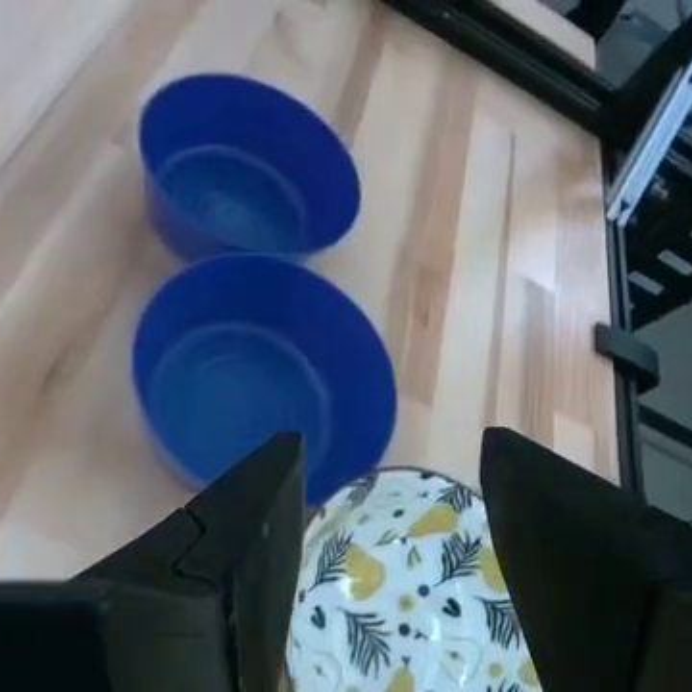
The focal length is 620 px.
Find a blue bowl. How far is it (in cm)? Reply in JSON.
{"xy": [247, 160], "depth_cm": 37.6}
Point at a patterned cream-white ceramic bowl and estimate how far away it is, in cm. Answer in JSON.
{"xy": [404, 617], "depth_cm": 28.2}
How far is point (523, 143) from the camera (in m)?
0.546
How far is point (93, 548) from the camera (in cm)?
25.0
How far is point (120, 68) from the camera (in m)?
0.375
